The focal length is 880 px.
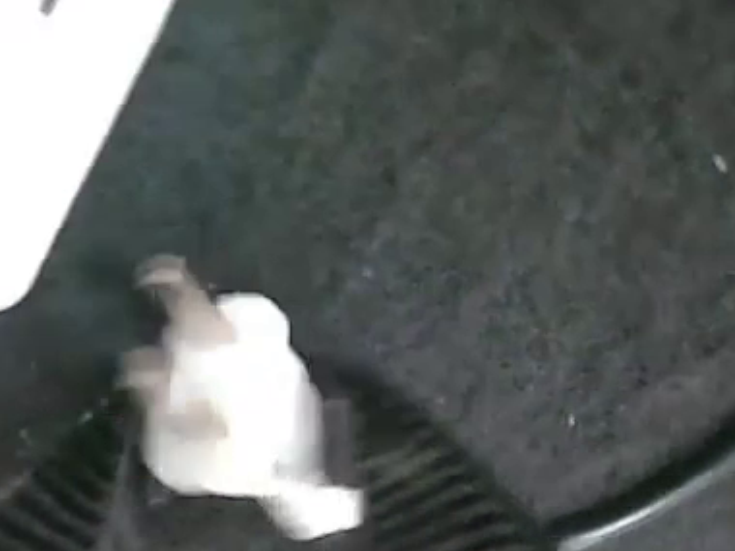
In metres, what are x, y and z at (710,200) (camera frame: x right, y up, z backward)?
(0.046, 0.010, -0.126)

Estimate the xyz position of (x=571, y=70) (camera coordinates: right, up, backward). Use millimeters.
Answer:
(24, 25, -109)

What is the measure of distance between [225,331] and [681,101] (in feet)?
0.21

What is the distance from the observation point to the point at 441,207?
0.371ft

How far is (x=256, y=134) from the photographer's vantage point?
0.10m

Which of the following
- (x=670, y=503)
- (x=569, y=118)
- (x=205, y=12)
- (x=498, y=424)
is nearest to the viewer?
(x=205, y=12)

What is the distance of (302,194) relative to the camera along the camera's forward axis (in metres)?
0.11

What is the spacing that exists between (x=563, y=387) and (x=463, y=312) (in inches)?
0.94

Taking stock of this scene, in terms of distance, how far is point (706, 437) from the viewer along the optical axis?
0.499ft

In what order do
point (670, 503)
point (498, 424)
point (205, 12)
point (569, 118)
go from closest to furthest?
point (205, 12) → point (569, 118) → point (498, 424) → point (670, 503)

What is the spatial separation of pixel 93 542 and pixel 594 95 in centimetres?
7.9

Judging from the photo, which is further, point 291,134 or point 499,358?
point 499,358

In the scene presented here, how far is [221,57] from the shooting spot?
0.09 m

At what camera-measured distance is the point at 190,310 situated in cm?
10.4

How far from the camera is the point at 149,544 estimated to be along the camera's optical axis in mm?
125

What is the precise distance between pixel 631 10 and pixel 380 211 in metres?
0.04

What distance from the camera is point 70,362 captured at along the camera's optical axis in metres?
0.11

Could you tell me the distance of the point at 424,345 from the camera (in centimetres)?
12.4

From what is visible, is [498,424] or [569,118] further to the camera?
[498,424]

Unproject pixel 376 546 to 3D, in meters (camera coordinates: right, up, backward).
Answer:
(0.001, -0.029, -0.095)

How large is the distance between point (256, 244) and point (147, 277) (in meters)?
0.01

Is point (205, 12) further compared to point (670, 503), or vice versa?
point (670, 503)

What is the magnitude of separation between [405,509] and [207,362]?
2.9cm
